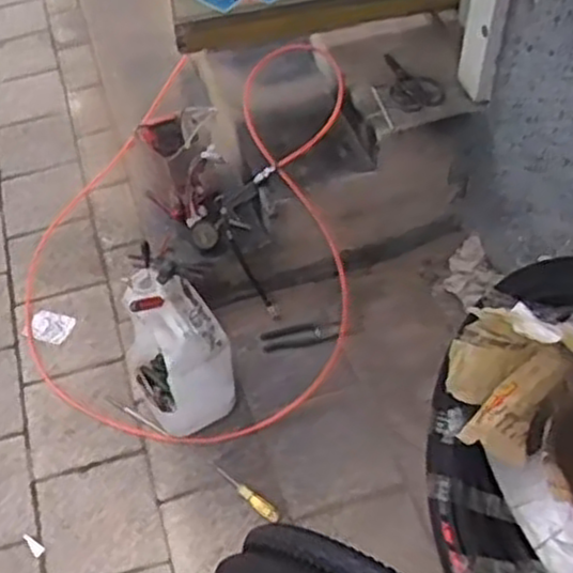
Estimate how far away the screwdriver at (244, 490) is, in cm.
165.4
